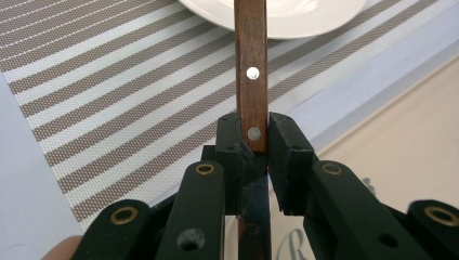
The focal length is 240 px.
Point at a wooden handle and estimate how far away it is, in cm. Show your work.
Pixel: (246, 96)
Edge pixels: (236, 77), (266, 76)
Size in the image = √((266 − 236)² + (77 − 76)²) = 30 px
Real size ≈ 1.2 cm
Depth = focal length × real size ÷ size in the image = 240 × 1.2 ÷ 30 = 9.6 cm
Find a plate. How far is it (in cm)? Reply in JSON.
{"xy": [300, 18], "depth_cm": 20.5}
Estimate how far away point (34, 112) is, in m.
0.181
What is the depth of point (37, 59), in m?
0.195
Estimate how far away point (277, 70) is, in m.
0.214
